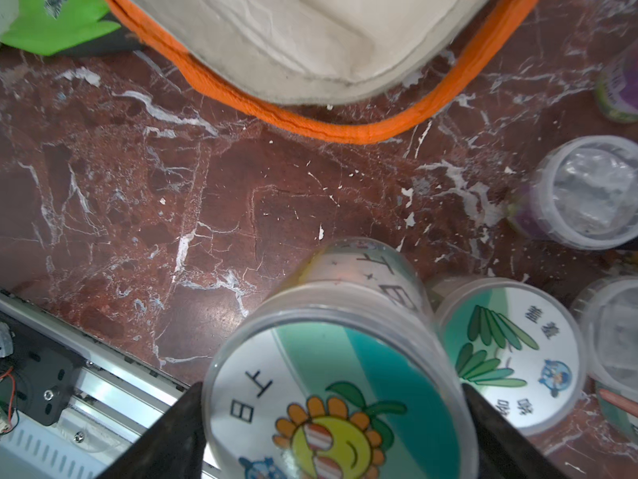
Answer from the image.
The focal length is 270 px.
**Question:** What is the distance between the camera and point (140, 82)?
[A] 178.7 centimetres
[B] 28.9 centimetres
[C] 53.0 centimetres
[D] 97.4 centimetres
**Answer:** B

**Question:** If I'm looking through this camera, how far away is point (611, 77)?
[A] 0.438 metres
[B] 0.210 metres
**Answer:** B

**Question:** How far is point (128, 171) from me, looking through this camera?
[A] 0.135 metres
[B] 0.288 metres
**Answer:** B

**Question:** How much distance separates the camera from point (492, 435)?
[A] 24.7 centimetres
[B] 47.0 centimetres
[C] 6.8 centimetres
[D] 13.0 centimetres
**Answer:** C

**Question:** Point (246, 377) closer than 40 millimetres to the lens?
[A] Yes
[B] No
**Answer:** B

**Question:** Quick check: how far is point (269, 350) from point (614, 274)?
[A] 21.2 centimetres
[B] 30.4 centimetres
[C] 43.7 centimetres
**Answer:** B

